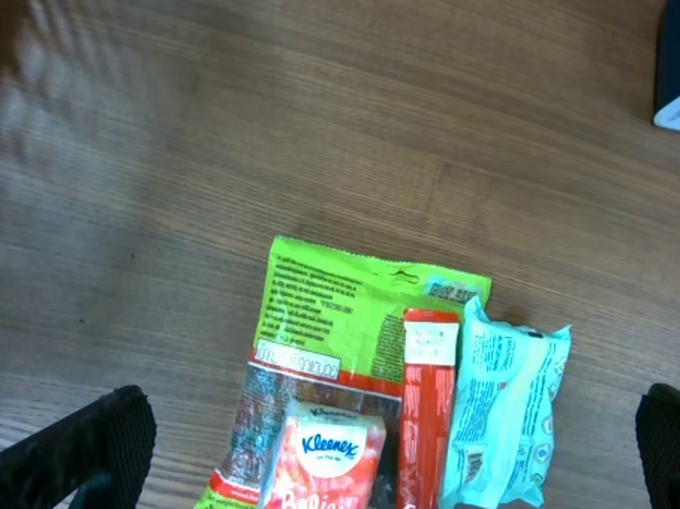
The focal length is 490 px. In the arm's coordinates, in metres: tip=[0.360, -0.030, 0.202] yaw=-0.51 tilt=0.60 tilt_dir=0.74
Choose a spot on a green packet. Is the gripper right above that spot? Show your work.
Green packet: pixel (339, 292)
Going straight down, the gripper lands at: (324, 334)
Offset right in the image ≈ 0.008 m
Offset up in the image ≈ 0.024 m
Image right, in the arm's axes = (cos(yaw), sin(yaw)) = (cos(-0.51), sin(-0.51)) = (0.873, -0.488)
Image up, in the arm's axes = (-sin(yaw), cos(yaw)) = (0.488, 0.873)
Move = offset right × image right + offset up × image up = 0.008 × (0.873, -0.488) + 0.024 × (0.488, 0.873) = (0.019, 0.017) m
Goal = tip + move = (0.360, -0.030) + (0.019, 0.017) = (0.379, -0.013) m
Distance to move = √(0.019² + 0.017²) = 0.025 m
Lined up (within 0.02 m)? 0.025 ≥ 0.02, so no
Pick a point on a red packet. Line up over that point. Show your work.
Red packet: pixel (432, 327)
Going straight down, the gripper lands at: (324, 334)
Offset right in the image ≈ 0.063 m
Offset up in the image ≈ 0.004 m
Image right, in the arm's axes = (cos(yaw), sin(yaw)) = (cos(-0.51), sin(-0.51)) = (0.873, -0.488)
Image up, in the arm's axes = (-sin(yaw), cos(yaw)) = (0.488, 0.873)
Move = offset right × image right + offset up × image up = 0.063 × (0.873, -0.488) + 0.004 × (0.488, 0.873) = (0.057, -0.027) m
Goal = tip + move = (0.360, -0.030) + (0.057, -0.027) = (0.417, -0.057) m
Distance to move = √(0.057² + (-0.027)²) = 0.063 m
Lined up to begin with (within 0.02 m)? 0.063 ≥ 0.02, so no
